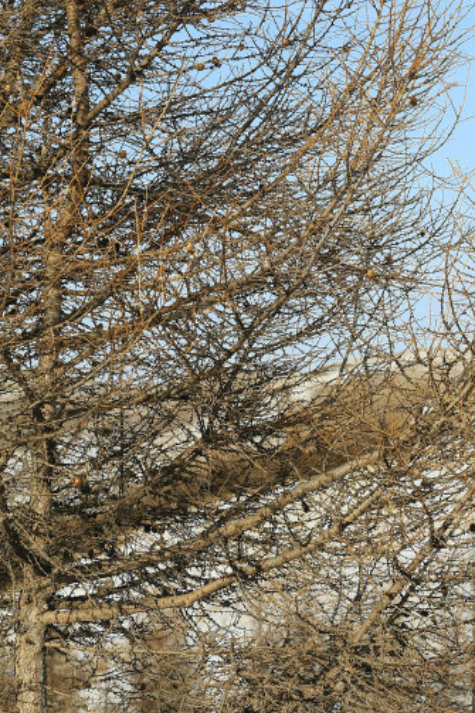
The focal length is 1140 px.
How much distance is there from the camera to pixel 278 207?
5407mm

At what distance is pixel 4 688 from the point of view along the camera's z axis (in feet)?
23.2

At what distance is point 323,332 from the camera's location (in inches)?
231

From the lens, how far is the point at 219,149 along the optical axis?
19.6 ft

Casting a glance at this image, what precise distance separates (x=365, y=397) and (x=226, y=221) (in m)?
1.07

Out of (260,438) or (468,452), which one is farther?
(260,438)

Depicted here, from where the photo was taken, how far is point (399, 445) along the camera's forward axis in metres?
5.00

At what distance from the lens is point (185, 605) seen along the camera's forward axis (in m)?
5.58

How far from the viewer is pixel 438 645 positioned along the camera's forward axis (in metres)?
5.72

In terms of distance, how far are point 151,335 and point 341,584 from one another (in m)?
1.54

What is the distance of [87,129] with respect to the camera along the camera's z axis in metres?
5.44

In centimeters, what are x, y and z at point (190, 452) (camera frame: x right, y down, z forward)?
(-22, 46, 559)

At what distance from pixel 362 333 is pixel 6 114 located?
201 centimetres

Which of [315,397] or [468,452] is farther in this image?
[315,397]

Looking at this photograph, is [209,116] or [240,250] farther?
[209,116]

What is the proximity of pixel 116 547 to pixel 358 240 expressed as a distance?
1.97m

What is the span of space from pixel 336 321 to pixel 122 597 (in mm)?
1868

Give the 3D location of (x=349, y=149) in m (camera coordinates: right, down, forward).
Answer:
(0.50, -0.93, 5.05)

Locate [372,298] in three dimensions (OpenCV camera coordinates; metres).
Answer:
(0.71, -0.31, 5.92)

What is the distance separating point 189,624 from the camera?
5903mm

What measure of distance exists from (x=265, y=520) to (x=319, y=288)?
119 cm
